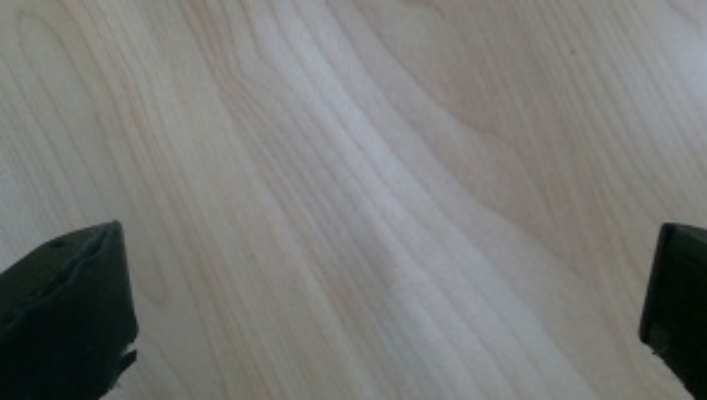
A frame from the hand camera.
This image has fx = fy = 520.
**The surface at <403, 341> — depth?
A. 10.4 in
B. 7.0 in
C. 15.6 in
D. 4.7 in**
B

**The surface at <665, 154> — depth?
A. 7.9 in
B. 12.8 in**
A

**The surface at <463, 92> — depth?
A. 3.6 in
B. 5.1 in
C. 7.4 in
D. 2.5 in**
C

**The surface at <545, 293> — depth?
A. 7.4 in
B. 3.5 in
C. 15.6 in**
A

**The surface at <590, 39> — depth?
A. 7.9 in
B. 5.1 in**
A

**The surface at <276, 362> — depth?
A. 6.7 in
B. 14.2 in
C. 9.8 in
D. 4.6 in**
A

